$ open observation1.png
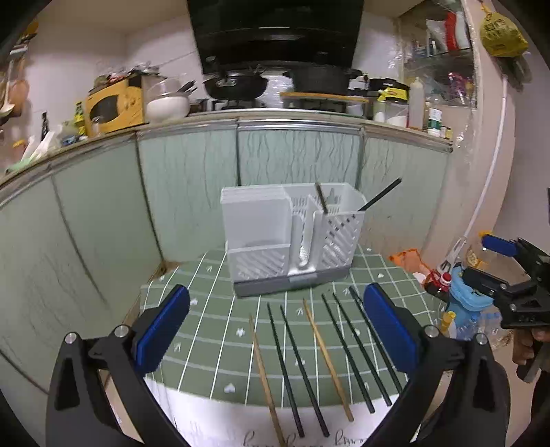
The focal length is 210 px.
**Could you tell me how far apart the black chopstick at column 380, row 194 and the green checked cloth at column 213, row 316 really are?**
351 mm

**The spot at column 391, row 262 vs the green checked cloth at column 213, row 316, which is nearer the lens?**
The green checked cloth at column 213, row 316

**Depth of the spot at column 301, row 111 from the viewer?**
668 mm

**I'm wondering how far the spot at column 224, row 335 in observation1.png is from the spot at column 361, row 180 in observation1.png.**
694 mm

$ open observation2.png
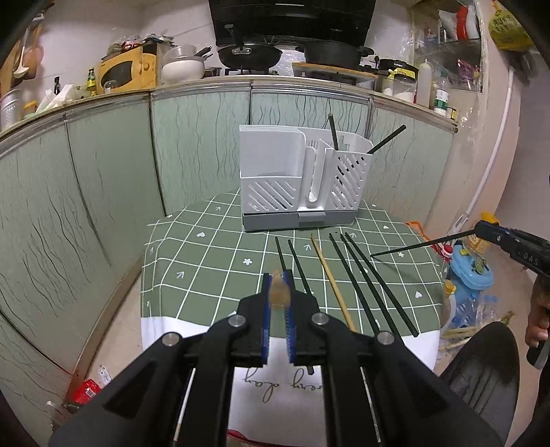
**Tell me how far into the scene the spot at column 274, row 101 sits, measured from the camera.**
676 mm

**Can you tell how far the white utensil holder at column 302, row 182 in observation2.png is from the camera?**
363 mm

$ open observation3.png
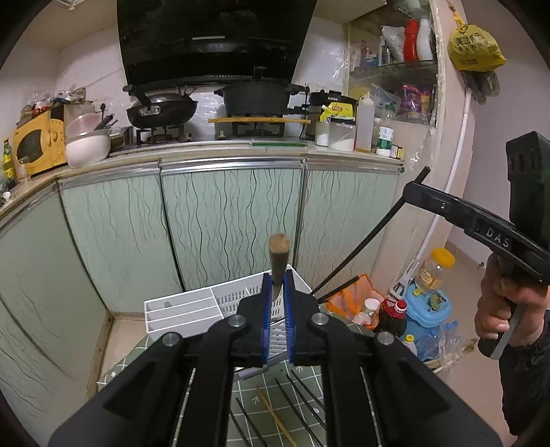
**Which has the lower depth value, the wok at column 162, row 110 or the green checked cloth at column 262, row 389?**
The green checked cloth

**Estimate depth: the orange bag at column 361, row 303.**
807 mm

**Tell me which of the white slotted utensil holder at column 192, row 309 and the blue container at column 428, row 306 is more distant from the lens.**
The blue container

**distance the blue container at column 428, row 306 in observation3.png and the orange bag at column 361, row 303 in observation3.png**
326 mm

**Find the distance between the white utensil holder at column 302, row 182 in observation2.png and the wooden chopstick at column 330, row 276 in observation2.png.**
168 mm

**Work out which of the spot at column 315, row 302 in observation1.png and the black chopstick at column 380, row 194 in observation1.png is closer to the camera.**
The black chopstick at column 380, row 194 in observation1.png

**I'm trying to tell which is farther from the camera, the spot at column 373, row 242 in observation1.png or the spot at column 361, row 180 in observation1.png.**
The spot at column 373, row 242 in observation1.png

